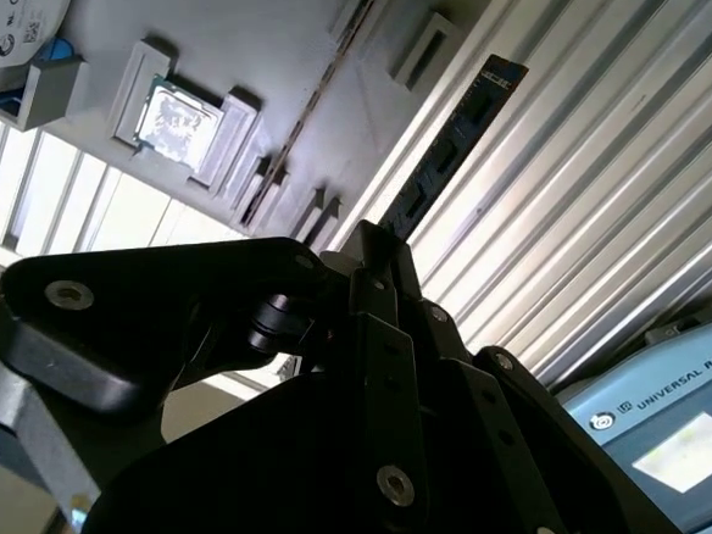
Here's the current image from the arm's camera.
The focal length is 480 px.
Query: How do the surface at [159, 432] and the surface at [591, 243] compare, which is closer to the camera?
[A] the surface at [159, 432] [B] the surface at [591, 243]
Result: A
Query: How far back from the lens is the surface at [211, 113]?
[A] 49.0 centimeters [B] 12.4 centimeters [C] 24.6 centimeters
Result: C
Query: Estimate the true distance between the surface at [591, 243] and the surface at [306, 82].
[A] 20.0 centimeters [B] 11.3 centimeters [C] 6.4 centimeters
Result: A
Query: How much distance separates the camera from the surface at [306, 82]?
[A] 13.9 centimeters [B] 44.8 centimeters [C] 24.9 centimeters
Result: C
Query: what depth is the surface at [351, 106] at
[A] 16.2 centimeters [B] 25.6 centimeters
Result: B
